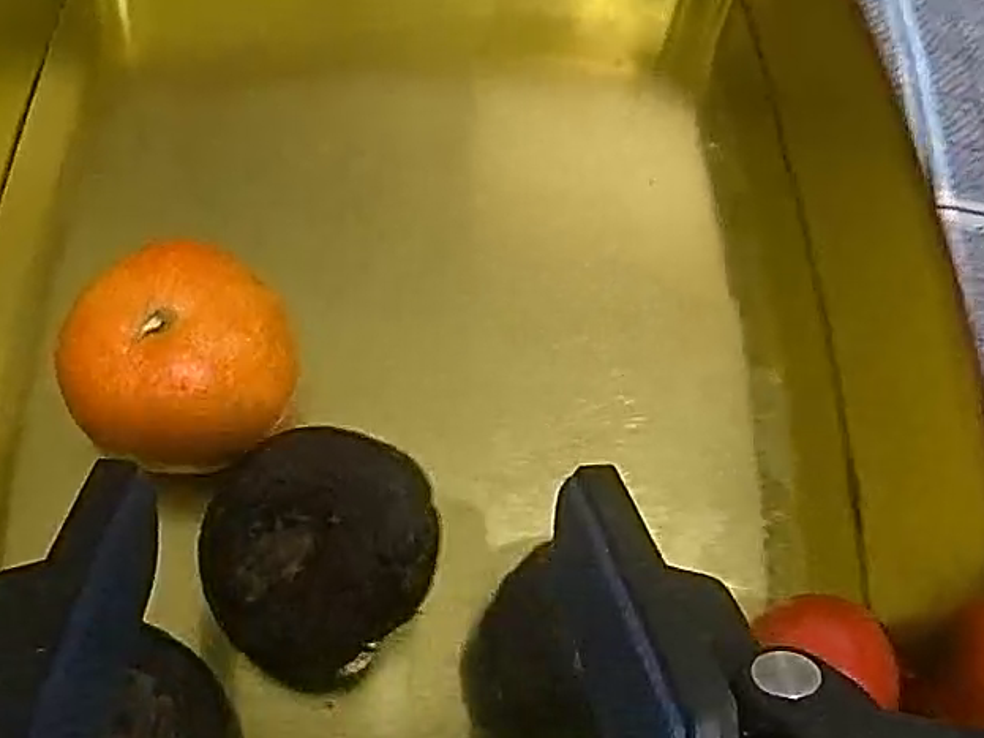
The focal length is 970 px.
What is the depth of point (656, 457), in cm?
17.1
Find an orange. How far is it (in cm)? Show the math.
Position in the image: (174, 356)
Edge pixels: (78, 421), (279, 295)
Size in the image = √((279 - 78)² + (421 - 295)²) = 237 px
Physical size ≈ 3.9 cm
Depth = focal length · physical size / size in the image = 970 · 3.9 / 237 = 16.0 cm
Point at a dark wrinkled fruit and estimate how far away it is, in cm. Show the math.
Position in the image: (324, 533)
Edge pixels: (233, 465), (399, 626)
Size in the image = √((399 - 233)² + (626 - 465)²) = 231 px
Physical size ≈ 3.5 cm
Depth = focal length · physical size / size in the image = 970 · 3.5 / 231 = 14.7 cm
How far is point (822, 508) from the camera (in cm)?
16.4
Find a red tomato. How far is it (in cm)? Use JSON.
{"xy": [841, 634], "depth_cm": 12.6}
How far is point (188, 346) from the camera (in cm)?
15.0
